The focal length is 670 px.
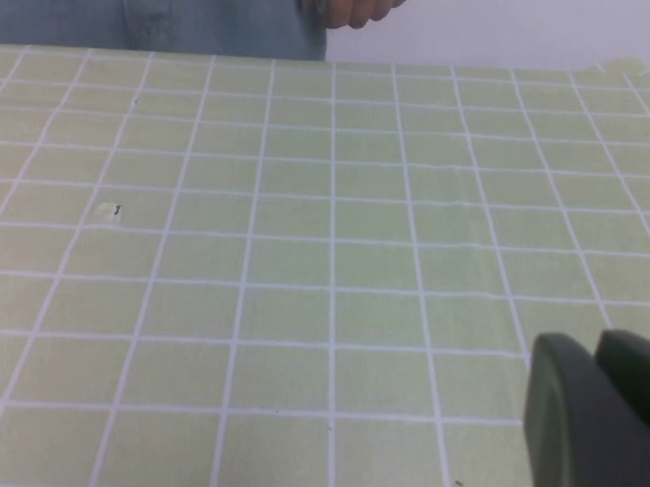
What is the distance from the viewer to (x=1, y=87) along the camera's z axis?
585 millimetres

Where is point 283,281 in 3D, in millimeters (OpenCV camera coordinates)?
(-27, 24, 429)

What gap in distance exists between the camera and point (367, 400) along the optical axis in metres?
0.362

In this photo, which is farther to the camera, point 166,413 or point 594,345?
point 166,413

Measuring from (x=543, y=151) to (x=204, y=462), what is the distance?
0.411 meters

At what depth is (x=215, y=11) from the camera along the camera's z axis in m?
0.674

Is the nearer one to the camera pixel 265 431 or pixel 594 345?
pixel 594 345

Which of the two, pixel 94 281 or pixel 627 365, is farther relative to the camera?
pixel 94 281

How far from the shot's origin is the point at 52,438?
325mm

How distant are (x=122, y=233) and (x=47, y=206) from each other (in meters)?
0.060

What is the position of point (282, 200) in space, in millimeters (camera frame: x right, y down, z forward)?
(-32, -32, 499)

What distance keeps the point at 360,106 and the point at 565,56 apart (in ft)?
1.104

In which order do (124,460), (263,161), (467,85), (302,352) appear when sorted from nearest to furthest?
(124,460) < (302,352) < (263,161) < (467,85)

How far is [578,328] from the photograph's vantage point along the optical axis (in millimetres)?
423

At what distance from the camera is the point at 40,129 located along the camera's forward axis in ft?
1.775

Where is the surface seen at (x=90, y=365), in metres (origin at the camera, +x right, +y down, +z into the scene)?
(-0.125, 0.065, 0.361)

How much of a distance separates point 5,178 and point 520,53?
0.598m

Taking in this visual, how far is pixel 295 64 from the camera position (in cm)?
68.9

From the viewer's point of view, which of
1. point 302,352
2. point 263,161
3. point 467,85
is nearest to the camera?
point 302,352

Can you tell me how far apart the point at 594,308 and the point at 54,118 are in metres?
0.437

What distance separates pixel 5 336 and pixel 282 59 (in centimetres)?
42.1

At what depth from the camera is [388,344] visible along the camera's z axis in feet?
1.299

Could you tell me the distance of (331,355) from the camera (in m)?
0.384
